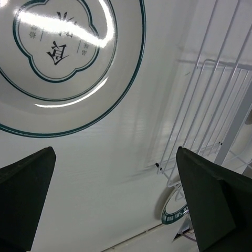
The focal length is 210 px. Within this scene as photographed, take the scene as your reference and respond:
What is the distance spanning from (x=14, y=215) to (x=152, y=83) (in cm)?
23.2

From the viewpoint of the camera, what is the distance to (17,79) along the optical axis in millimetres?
179

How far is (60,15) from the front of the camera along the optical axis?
0.176 metres

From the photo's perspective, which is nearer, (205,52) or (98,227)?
(205,52)

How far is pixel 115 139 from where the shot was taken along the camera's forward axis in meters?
0.292

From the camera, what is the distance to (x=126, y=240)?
0.477 metres

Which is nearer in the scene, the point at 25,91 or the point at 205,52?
the point at 25,91

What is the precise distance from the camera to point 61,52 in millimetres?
191

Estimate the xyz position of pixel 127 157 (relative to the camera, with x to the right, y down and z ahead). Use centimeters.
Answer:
(0.3, 5.1, 32.9)

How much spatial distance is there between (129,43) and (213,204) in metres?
0.195

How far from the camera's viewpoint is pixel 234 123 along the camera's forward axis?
236 millimetres

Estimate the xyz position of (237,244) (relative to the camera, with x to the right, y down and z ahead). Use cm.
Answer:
(4.1, 4.3, 7.5)

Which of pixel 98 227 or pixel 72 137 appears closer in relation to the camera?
pixel 72 137

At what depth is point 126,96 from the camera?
0.873 feet

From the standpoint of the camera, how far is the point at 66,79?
20.7 cm

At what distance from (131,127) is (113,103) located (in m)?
0.056

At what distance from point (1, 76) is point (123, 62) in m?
0.127
